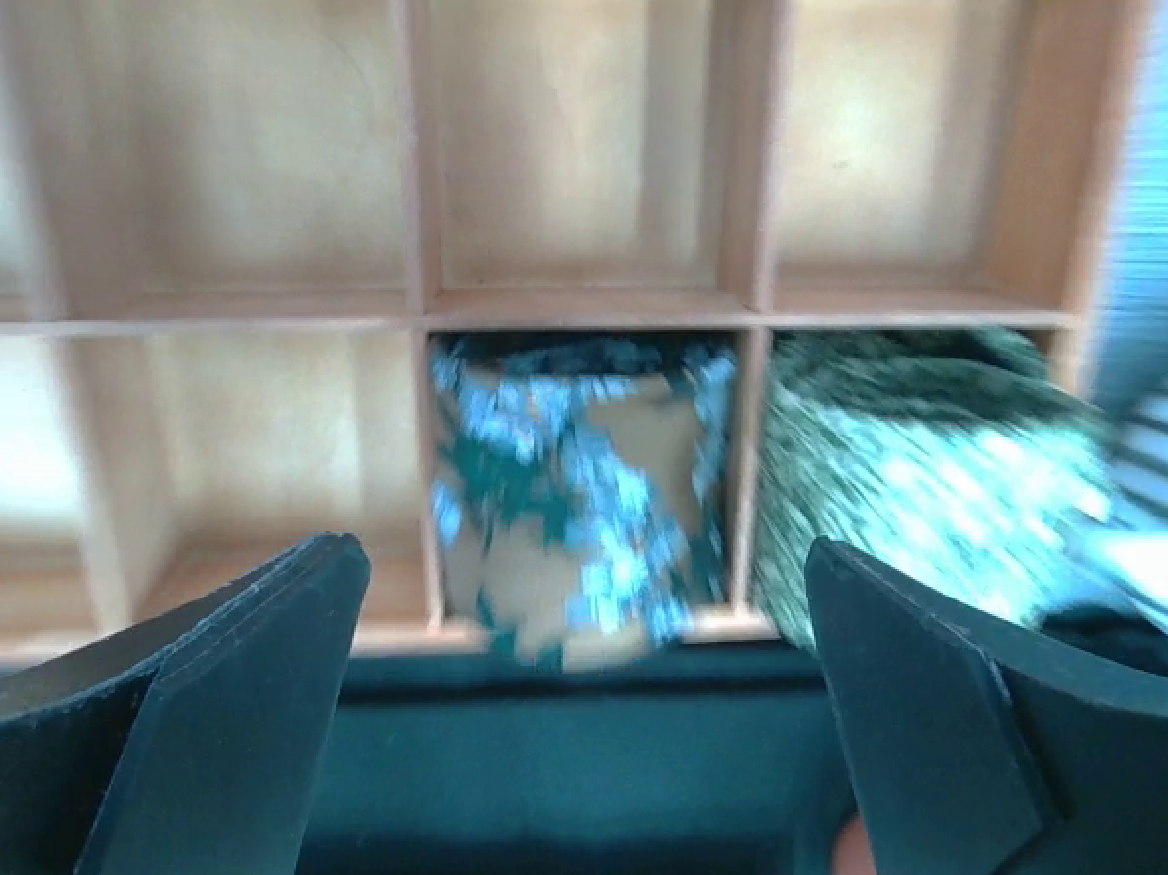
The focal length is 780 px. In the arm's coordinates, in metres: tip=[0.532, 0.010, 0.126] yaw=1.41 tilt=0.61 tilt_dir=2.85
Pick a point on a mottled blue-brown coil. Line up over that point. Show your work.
Mottled blue-brown coil: at (580, 498)
Spot straight below the gripper: (574, 511)
Offset right in the picture ≈ 0.001 m
Offset up in the picture ≈ 0.003 m
Picture right, in the arm's axes = (cos(yaw), sin(yaw)) = (cos(1.41), sin(1.41)) = (0.160, 0.987)
Picture up, in the arm's axes = (-sin(yaw), cos(yaw)) = (-0.987, 0.160)
Move = offset right × picture right + offset up × picture up = 0.001 × (0.160, 0.987) + 0.003 × (-0.987, 0.160) = (-0.003, 0.001) m
New position = tip + move = (0.532, 0.010) + (-0.003, 0.001) = (0.529, 0.011) m
Distance to move = √((-0.003)² + 0.001²) = 0.003 m
Lined up before the move (within 0.02 m)? 0.003 < 0.02, so yes
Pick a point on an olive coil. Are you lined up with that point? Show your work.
Olive coil: at (910, 473)
Spot straight below the gripper: (574, 511)
Offset right in the picture ≈ 0.077 m
Offset up in the picture ≈ 0.006 m
Picture right, in the arm's axes = (cos(yaw), sin(yaw)) = (cos(1.41), sin(1.41)) = (0.160, 0.987)
Picture up, in the arm's axes = (-sin(yaw), cos(yaw)) = (-0.987, 0.160)
Move = offset right × picture right + offset up × picture up = 0.077 × (0.160, 0.987) + 0.006 × (-0.987, 0.160) = (0.006, 0.077) m
New position = tip + move = (0.532, 0.010) + (0.006, 0.077) = (0.538, 0.087) m
Distance to move = √(0.006² + 0.077²) = 0.077 m
Lined up (within 0.02 m)? 0.077 ≥ 0.02, so no
